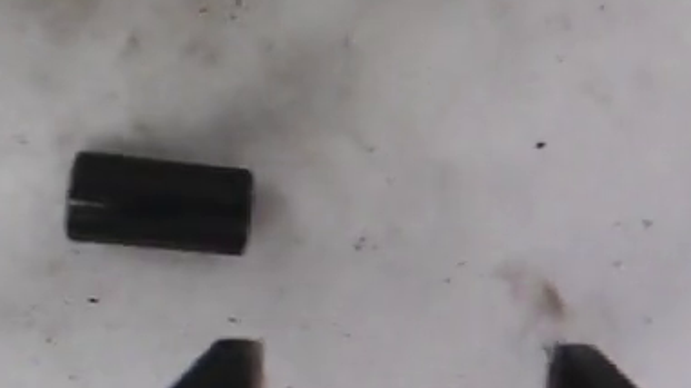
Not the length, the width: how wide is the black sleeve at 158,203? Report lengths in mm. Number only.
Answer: 17
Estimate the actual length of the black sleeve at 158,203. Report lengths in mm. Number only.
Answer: 34
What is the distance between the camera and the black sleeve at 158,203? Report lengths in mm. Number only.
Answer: 172
